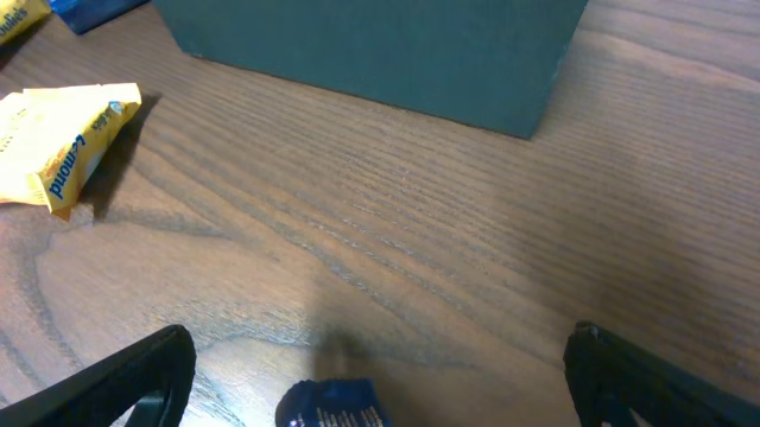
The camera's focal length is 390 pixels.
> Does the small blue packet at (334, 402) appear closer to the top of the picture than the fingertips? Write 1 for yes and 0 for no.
0.
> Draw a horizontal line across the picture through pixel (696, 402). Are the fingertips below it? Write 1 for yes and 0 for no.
0.
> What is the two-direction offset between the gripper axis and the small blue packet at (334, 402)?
Left: 13 millimetres, down: 32 millimetres.
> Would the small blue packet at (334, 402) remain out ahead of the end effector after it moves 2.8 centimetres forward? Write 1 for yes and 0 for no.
0
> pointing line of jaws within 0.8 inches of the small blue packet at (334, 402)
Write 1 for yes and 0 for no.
0
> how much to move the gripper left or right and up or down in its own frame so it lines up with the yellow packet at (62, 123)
Left: 145 millimetres, up: 35 millimetres.
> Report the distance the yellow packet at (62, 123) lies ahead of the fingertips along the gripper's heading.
103 millimetres.
